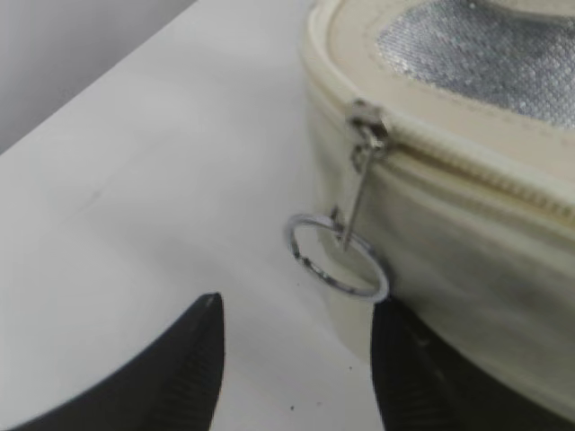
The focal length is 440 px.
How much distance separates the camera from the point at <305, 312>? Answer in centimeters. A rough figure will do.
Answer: It's roughly 20 centimeters from the lens.
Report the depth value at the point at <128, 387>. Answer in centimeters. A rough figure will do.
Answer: Roughly 7 centimeters from the viewpoint.
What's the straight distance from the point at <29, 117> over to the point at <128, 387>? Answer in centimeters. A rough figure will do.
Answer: Around 32 centimeters, point to point.
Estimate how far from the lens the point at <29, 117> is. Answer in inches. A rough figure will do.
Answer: Estimated at 13 inches.
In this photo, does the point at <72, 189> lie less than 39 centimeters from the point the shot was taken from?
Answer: yes
